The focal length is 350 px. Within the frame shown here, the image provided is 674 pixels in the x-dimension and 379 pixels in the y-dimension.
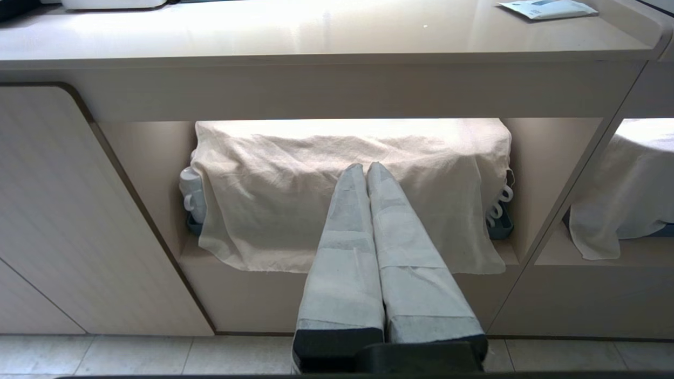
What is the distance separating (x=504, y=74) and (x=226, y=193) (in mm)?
600

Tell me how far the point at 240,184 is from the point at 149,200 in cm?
18.8

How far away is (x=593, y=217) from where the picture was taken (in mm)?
814

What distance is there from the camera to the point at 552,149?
673mm

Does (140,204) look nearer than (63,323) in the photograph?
Yes

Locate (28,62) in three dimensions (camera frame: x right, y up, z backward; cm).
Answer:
(-43.3, 17.9, -49.1)

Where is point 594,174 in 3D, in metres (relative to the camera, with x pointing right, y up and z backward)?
(0.599, 0.034, -0.813)

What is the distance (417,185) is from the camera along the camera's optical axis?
2.510 ft

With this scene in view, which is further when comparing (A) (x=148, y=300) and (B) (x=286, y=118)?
(A) (x=148, y=300)

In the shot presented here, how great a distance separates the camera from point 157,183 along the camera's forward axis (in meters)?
0.725

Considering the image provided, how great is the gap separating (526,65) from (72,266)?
1023 mm

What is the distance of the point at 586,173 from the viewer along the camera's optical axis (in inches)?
24.21

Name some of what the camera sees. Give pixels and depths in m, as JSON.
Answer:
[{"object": "counter", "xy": [313, 43], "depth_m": 0.497}, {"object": "cloth-draped shelf", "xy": [292, 200], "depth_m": 0.802}]

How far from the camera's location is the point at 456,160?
2.455 ft

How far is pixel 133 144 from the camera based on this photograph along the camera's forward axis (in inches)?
25.18

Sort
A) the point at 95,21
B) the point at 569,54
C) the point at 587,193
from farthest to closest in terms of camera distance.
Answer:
the point at 587,193 → the point at 95,21 → the point at 569,54

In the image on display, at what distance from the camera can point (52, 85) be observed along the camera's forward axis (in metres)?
0.505

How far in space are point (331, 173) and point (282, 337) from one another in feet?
1.977
